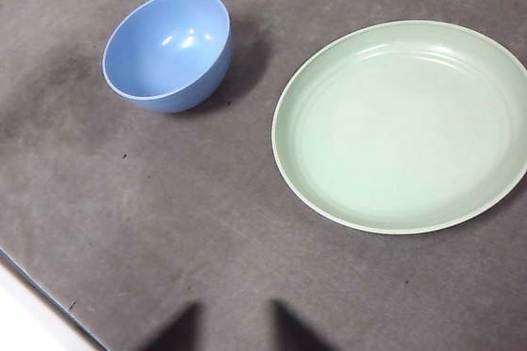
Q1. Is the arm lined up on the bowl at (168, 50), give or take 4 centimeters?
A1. No.

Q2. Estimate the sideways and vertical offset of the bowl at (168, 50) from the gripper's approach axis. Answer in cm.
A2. Left 7.2 centimeters, up 7.0 centimeters.

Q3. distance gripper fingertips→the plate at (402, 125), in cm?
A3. 29.4 centimeters.

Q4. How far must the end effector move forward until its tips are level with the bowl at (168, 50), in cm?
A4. 39.6 centimeters.

